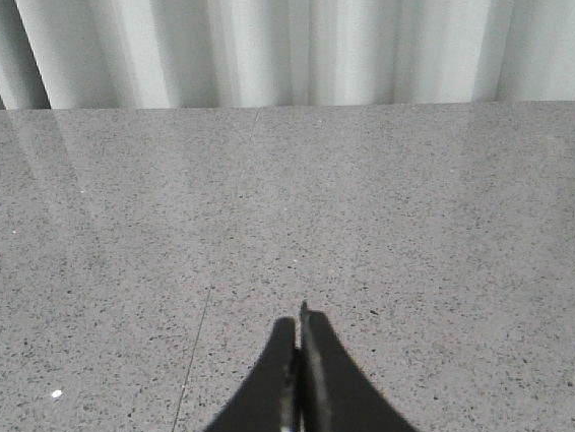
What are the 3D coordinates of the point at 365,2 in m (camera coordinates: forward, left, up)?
(0.581, -0.090, 0.247)

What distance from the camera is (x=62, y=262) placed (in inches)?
16.52

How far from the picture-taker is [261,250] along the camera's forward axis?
1.381ft

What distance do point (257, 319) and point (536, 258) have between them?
0.23 metres

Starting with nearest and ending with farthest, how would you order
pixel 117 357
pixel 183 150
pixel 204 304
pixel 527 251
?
pixel 117 357, pixel 204 304, pixel 527 251, pixel 183 150

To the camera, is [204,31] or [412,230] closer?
[412,230]

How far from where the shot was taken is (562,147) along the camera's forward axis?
53.9 cm

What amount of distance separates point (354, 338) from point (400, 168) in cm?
23.3

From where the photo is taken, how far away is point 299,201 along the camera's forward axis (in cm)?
47.7

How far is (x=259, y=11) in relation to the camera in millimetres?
586

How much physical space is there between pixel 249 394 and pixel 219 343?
27.2cm

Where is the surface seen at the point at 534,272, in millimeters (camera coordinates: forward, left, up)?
(386, -190, -44)

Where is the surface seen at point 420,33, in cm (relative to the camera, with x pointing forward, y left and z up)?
(62.3, -16.5, 22.7)

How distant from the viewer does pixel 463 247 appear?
41.3 cm

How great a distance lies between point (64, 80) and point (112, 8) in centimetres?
11.8

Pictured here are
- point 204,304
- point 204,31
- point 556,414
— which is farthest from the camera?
point 204,31

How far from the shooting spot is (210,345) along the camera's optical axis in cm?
34.3

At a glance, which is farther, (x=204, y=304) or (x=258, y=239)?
(x=258, y=239)

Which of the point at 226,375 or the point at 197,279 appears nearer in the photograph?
the point at 226,375

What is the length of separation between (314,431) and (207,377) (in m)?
0.26

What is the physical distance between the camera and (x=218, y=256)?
0.42 meters

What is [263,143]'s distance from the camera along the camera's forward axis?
1.884 ft

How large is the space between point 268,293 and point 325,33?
0.37 m
